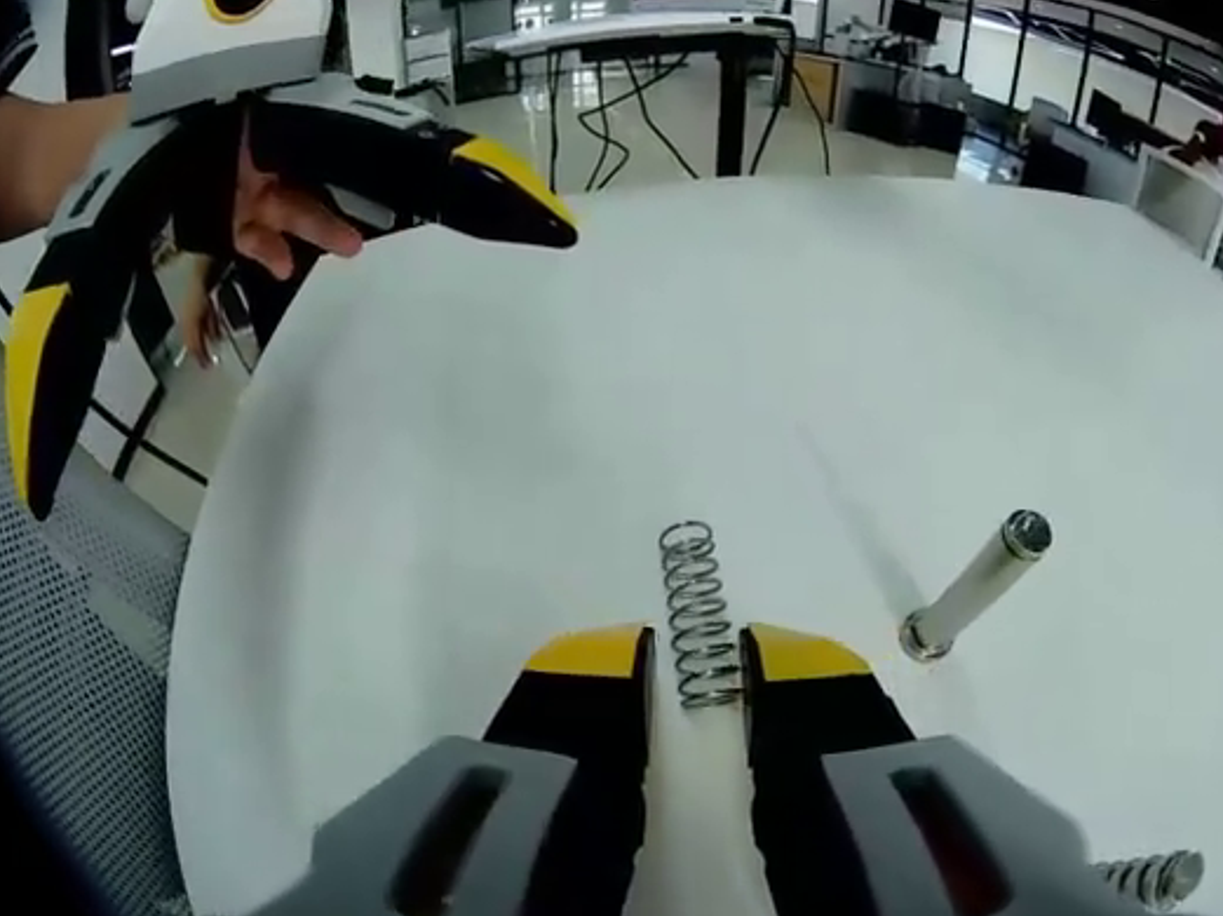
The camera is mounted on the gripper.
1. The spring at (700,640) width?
0.016 m.
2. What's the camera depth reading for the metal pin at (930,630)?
0.115 m.
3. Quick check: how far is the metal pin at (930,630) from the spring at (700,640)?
0.063 m.
